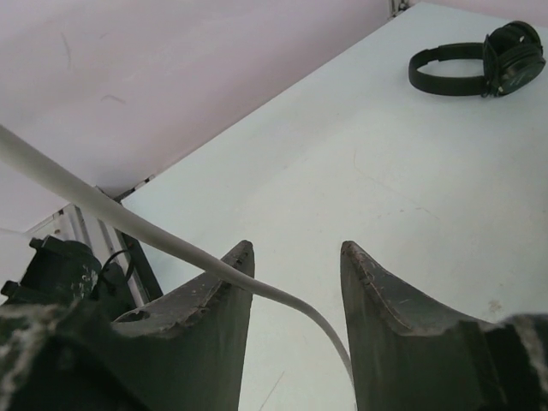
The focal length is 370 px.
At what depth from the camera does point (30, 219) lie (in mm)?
665

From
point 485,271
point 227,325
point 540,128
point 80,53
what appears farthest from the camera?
point 80,53

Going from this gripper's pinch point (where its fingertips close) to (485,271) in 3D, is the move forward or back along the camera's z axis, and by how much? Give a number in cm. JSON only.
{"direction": "forward", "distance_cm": 20.6}

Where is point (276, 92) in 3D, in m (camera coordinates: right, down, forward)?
(0.007, -0.235, 0.765)

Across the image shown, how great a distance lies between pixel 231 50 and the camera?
0.672 meters

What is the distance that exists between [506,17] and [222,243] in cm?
60.8

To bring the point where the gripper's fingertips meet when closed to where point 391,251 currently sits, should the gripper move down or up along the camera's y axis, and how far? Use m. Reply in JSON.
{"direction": "down", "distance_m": 0.033}

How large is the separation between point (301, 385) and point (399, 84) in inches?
18.58

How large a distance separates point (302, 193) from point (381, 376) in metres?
0.434

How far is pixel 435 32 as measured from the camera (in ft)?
2.113

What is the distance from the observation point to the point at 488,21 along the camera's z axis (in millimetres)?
613

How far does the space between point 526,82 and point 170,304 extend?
56.7cm

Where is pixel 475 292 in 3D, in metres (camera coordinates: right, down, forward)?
(0.197, 0.085, 0.346)

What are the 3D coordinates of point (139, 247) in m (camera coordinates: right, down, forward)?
(-0.196, 0.061, 0.551)

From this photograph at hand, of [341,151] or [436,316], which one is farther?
[341,151]

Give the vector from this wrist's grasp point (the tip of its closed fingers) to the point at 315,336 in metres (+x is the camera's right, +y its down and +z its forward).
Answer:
(0.034, 0.117, 0.226)

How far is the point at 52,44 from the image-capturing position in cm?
54.2

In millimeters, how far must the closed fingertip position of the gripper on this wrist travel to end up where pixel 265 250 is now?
320

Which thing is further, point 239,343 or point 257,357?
point 257,357

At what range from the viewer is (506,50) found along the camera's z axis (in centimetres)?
47.3

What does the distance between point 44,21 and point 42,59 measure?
0.169 ft

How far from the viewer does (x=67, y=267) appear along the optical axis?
1.218 feet

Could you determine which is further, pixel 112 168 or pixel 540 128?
pixel 112 168

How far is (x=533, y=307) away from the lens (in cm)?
32.0

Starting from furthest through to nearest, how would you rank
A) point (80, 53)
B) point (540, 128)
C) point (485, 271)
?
1. point (80, 53)
2. point (540, 128)
3. point (485, 271)

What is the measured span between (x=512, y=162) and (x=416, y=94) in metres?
0.190

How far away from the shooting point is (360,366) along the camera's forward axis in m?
0.100
